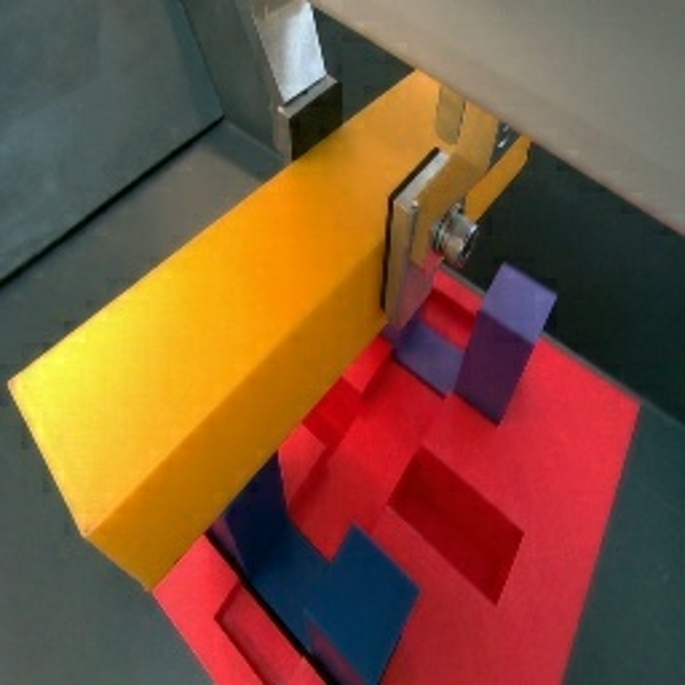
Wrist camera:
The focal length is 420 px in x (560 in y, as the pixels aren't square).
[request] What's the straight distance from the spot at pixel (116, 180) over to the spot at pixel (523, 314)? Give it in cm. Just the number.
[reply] 39.4
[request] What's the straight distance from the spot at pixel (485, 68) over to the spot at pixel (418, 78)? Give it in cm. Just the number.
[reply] 11.3
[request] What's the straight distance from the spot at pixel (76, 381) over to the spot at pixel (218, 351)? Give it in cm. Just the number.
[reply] 3.0
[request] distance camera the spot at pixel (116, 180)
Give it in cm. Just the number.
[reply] 41.7
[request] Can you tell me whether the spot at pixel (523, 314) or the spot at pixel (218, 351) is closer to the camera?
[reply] spot at pixel (218, 351)
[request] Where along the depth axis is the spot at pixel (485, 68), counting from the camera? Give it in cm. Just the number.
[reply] 5.6
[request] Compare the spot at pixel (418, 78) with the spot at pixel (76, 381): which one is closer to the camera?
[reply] spot at pixel (76, 381)
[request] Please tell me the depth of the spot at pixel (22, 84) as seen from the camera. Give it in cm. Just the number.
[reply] 37.9
